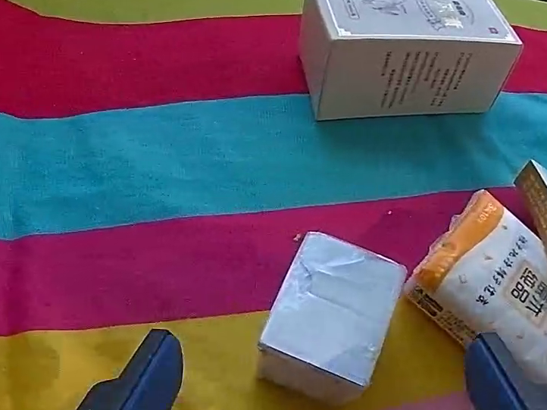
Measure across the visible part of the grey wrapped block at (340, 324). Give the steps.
Actual span ≈ 3.3 cm
Edges: (275, 300), (384, 340)
Span in the image = √((384 − 275)² + (340 − 300)²) = 116 px
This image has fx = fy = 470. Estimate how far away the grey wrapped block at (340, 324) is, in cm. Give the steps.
Distance from the camera = focal length × actual span / span in the image = 470 × 3.3 / 116 = 13.4 cm
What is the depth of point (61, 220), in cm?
17.5
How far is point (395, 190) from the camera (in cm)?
20.7
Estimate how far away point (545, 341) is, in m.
0.152
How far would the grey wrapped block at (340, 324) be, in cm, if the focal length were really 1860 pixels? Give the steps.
Distance from the camera = focal length × actual span / span in the image = 1860 × 3.3 / 116 = 52.9 cm
